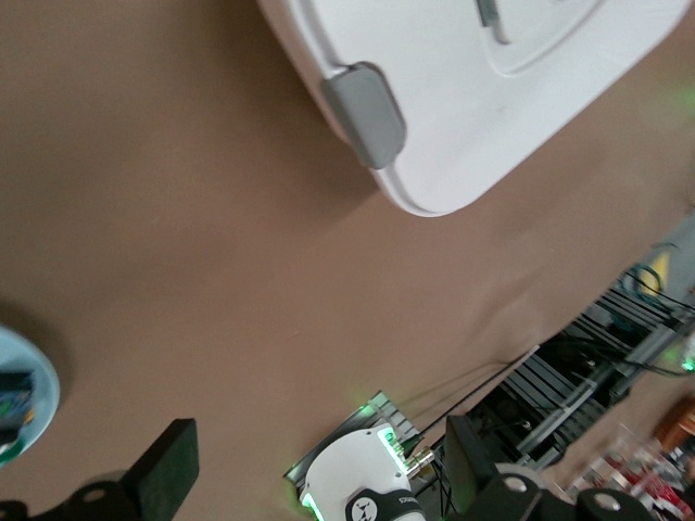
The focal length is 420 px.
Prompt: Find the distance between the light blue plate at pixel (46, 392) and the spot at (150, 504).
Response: Approximately 35.1 cm.

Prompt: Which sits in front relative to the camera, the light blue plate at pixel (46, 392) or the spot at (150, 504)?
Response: Looks like the spot at (150, 504).

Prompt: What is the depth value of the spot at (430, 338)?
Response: Close to 65.6 cm.

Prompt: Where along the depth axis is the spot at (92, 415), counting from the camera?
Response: The camera is 43.5 cm from the spot at (92, 415).

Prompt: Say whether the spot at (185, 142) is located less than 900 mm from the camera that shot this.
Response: Yes.

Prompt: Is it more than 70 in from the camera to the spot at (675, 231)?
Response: No.

